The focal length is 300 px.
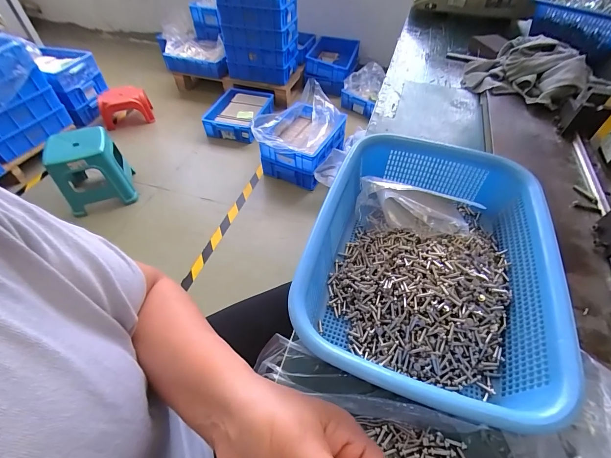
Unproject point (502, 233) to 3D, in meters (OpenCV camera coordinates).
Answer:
(0.222, 0.005, 0.344)

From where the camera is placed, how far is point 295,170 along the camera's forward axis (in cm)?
148.0

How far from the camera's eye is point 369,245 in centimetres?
33.9

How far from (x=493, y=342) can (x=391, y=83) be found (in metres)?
0.540

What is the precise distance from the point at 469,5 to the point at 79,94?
221.1 cm

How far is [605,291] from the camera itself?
1.002 ft

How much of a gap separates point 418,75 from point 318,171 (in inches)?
30.56

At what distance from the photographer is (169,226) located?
4.946 feet

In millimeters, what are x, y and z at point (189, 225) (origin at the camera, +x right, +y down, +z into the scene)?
(-571, -18, 1498)

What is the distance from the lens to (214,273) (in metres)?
1.243

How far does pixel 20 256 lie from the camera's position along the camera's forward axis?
7.79 inches

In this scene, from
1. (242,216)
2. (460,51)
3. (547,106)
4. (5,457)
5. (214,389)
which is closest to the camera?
(5,457)

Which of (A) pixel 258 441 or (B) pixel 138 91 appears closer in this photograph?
(A) pixel 258 441

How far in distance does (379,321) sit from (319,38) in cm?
242.4

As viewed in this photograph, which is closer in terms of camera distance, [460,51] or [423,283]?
[423,283]

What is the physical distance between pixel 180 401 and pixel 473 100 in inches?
26.37

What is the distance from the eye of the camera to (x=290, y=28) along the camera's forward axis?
201.9cm

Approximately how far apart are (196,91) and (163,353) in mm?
2492

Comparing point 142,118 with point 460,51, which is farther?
point 142,118

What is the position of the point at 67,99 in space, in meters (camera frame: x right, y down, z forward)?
(-1.481, -0.808, 1.896)

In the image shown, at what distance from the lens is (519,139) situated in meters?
0.469

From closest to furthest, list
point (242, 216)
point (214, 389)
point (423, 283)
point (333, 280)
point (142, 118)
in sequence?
1. point (214, 389)
2. point (423, 283)
3. point (333, 280)
4. point (242, 216)
5. point (142, 118)

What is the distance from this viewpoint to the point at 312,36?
2175 mm
